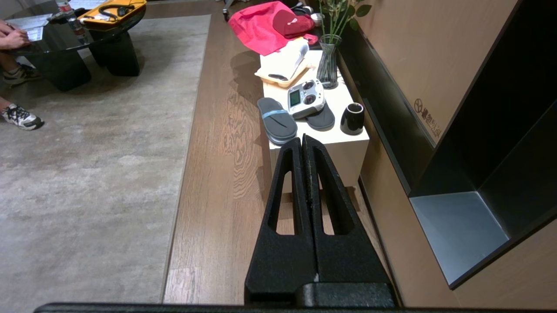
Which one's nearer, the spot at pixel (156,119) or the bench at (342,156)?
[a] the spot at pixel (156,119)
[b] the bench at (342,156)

b

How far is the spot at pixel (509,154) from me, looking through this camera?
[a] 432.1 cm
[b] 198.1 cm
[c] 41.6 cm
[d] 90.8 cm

d

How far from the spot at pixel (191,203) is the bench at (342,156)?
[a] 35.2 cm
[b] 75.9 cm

b

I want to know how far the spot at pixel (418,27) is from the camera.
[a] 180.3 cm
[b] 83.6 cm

b

